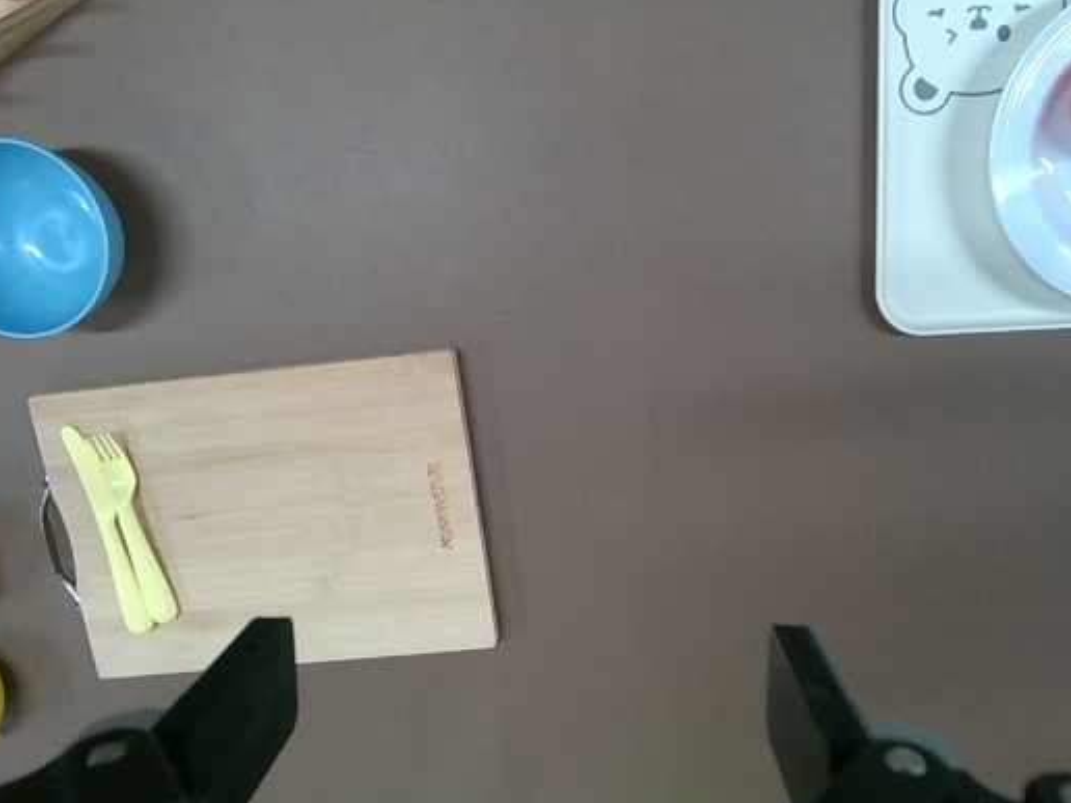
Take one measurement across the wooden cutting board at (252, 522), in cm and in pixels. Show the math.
Real size ≈ 32.5 cm
Edge pixels: (71, 542), (476, 498)
Size in the image = √((476 - 71)² + (542 - 498)²) = 407 px
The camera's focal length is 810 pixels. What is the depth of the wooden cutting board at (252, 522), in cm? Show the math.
Depth = focal length × real size / size in the image = 810 × 32.5 / 407 = 64.7 cm
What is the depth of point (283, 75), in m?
0.57
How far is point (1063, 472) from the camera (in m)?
0.60
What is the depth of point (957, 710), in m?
0.64
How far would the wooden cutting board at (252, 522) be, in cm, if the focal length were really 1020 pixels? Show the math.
Depth = focal length × real size / size in the image = 1020 × 32.5 / 407 = 81.4 cm
